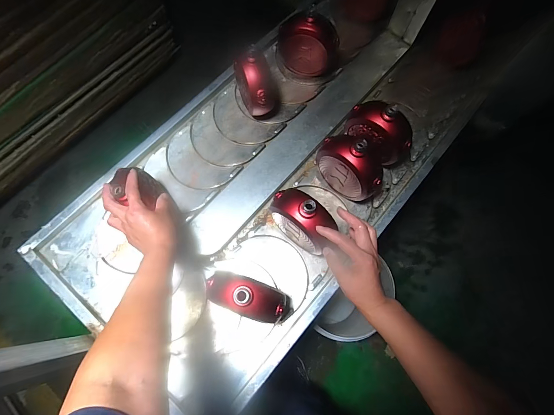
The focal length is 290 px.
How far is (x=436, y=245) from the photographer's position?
130.2 centimetres

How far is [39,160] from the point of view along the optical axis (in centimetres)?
130.2

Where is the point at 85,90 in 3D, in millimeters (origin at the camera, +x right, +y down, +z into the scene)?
(-833, -511, 1283)

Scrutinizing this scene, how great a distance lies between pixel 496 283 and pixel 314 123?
107.0 centimetres

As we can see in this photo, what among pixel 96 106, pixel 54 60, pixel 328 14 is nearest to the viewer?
pixel 328 14

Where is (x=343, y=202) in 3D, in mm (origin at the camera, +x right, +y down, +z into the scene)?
(147, -11, 644)

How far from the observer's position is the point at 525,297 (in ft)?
3.48

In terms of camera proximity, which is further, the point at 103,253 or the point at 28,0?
the point at 28,0

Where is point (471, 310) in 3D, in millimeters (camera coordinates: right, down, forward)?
(819, 433, 1206)

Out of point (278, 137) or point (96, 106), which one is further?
point (96, 106)

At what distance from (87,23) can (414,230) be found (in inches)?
62.59

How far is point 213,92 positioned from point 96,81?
890 millimetres

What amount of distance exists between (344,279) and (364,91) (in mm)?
507

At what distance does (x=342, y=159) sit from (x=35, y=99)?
1289 mm

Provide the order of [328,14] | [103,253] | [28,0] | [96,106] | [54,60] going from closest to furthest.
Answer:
[103,253] → [328,14] → [28,0] → [54,60] → [96,106]

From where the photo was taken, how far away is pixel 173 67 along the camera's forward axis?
4.883ft

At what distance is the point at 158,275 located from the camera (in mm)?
408

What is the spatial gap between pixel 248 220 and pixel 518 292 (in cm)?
111.9

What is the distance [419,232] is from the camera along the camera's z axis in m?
1.30

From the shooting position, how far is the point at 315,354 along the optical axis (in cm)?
114.6

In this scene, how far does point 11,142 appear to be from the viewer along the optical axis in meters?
1.17

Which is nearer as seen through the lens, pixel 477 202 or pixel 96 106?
pixel 477 202

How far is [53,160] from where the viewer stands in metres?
1.36
